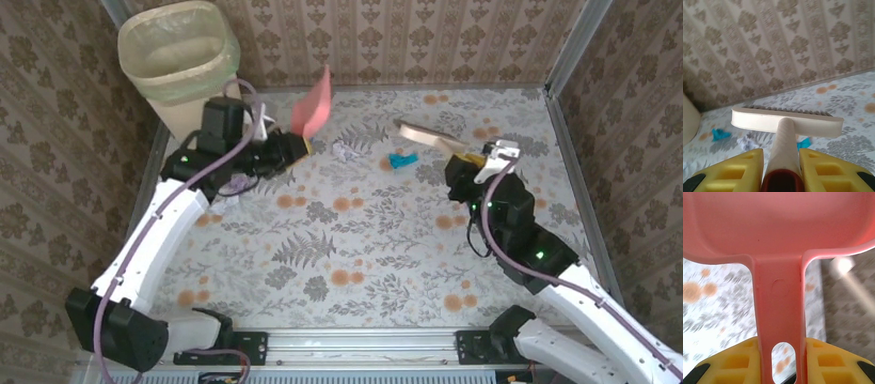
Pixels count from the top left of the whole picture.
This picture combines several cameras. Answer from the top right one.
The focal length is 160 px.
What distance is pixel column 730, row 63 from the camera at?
24.8 in
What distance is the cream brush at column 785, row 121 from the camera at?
7.2 in
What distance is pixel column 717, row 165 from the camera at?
2.7 in
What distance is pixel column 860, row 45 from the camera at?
21.5 in
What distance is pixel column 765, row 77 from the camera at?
26.1 in
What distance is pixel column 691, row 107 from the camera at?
27.6 in
